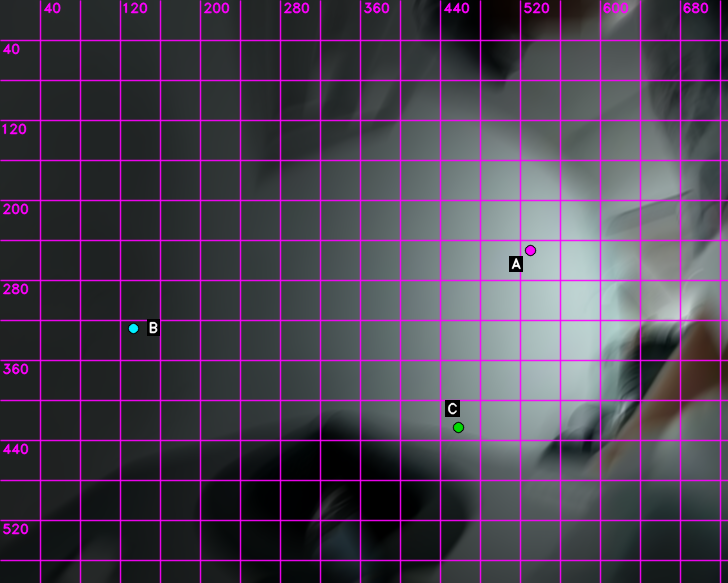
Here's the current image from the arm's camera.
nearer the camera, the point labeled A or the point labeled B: the point labeled B
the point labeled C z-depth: 0.827 m
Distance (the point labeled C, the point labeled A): 1.010 m
